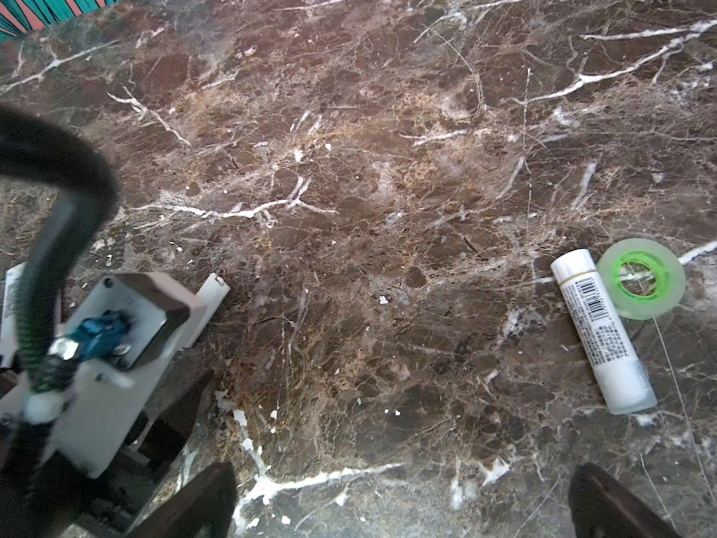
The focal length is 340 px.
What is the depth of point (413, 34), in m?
0.345
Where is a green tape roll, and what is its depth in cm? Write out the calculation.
Pixel: (659, 272)
Edges: (608, 292), (678, 260)
Size in the image = √((678 − 608)² + (292 − 260)²) = 77 px
Physical size ≈ 4.9 cm
Distance from the camera = focal length × physical size / size in the image = 340 × 4.9 / 77 = 21.6 cm
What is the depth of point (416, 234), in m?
0.276
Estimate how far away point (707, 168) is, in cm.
24.7
